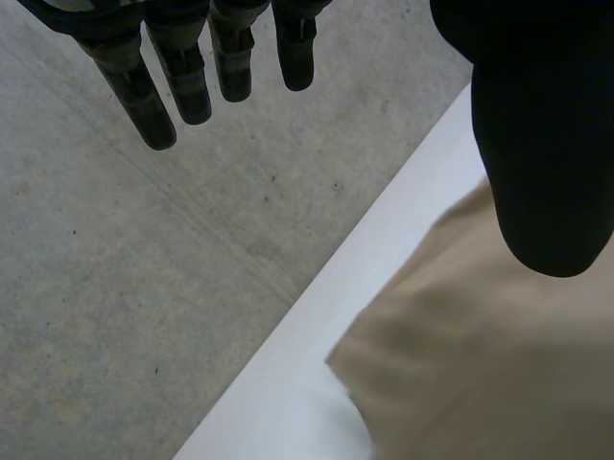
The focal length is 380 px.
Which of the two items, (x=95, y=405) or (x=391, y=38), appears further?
(x=391, y=38)

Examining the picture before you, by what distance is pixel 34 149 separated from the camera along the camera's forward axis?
0.52 meters

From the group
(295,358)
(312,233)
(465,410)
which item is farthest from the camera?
(312,233)

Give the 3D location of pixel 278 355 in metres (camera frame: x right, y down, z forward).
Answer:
(-0.039, 0.165, 0.507)

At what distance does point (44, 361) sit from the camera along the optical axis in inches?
19.43

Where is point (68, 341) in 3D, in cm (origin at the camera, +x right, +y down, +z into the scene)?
(-32.5, 14.7, 50.7)

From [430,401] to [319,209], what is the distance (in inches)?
18.21

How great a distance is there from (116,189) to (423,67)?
0.66 metres

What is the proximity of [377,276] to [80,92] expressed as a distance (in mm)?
506

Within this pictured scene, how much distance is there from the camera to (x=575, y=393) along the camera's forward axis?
0.589 ft

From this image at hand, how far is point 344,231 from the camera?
0.69 metres

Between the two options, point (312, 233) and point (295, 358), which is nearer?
point (295, 358)

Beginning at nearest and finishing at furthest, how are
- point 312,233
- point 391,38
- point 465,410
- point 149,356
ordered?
point 465,410, point 149,356, point 312,233, point 391,38

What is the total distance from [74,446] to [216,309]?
9.88 inches

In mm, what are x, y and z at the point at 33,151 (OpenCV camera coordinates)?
(-384, -114, 521)

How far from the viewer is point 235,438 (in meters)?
0.42

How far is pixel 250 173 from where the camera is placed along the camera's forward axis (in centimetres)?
63.5

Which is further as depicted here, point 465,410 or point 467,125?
point 467,125

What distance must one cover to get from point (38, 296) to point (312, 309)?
37.0cm

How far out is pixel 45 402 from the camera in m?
0.49

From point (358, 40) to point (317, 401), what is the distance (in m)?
0.69

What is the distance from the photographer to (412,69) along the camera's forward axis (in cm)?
79.9

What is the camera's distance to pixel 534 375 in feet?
0.66
